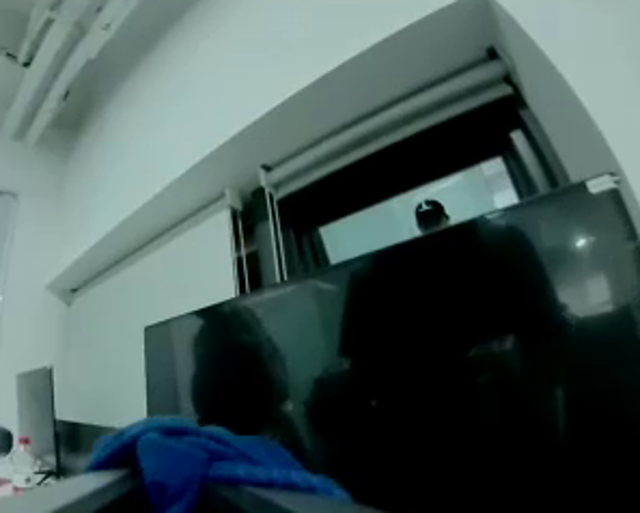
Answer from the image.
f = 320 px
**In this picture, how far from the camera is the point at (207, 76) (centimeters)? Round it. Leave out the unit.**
104

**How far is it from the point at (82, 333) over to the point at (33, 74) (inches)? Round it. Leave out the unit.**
58

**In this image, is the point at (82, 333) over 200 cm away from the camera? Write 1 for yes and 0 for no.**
0

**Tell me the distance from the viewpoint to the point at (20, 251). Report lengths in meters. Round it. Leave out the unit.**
1.32

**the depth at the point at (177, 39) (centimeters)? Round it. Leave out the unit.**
128

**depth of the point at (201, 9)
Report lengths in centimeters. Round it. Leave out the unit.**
124

